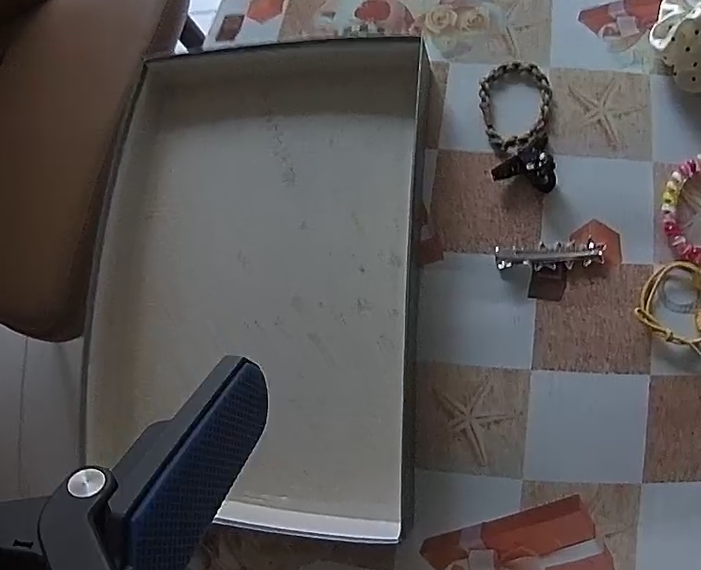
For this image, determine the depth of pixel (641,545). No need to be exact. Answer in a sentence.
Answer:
Pixel (641,545) sits about 10 inches away.
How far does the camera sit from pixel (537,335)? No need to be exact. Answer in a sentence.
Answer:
Its depth is about 12 inches.
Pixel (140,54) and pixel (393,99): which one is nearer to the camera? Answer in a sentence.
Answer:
That's pixel (393,99).
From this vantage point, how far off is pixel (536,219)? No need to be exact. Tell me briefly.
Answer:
Roughly 12 inches.
